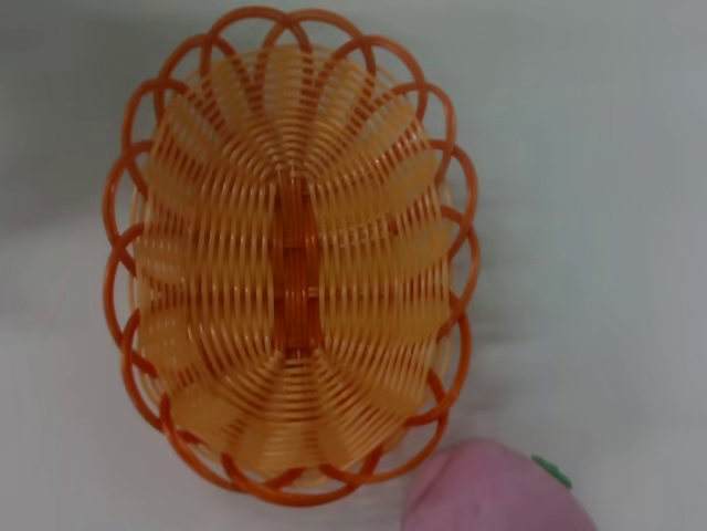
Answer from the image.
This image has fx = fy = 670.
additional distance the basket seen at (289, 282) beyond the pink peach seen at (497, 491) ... 5.8 cm
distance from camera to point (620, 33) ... 33.3 cm
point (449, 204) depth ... 24.7 cm
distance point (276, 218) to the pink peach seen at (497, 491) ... 13.1 cm
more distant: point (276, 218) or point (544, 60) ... point (544, 60)
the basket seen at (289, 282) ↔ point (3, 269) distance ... 10.5 cm
